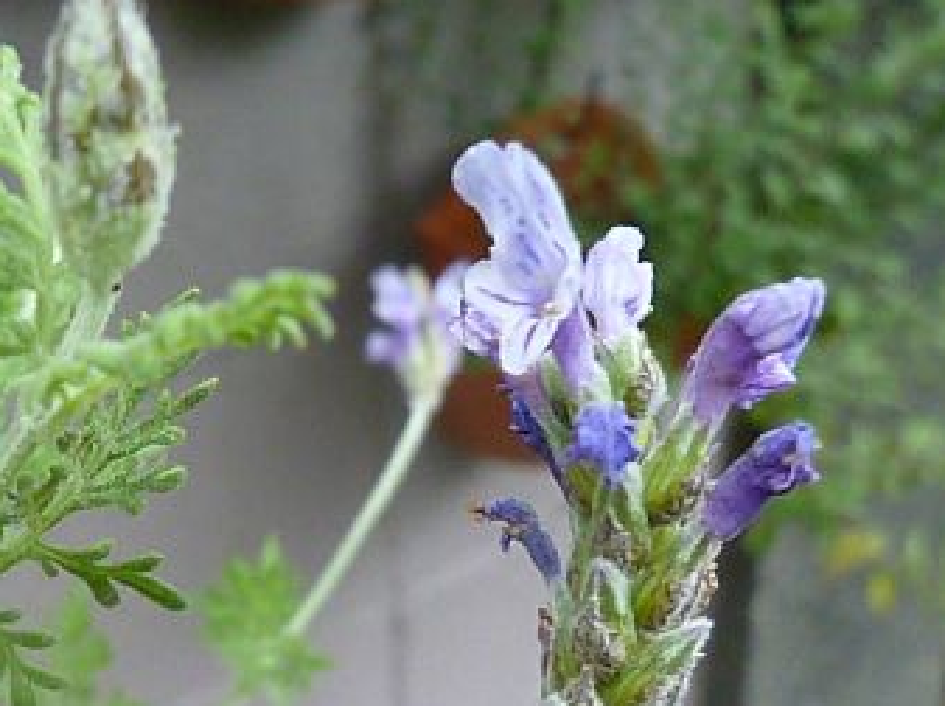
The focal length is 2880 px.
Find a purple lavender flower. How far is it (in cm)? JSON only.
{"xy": [517, 256], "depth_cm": 17.0}
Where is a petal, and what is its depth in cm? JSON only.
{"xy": [618, 284], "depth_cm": 16.9}
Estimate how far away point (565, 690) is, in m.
0.166
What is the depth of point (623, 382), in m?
0.168
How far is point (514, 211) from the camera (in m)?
0.171
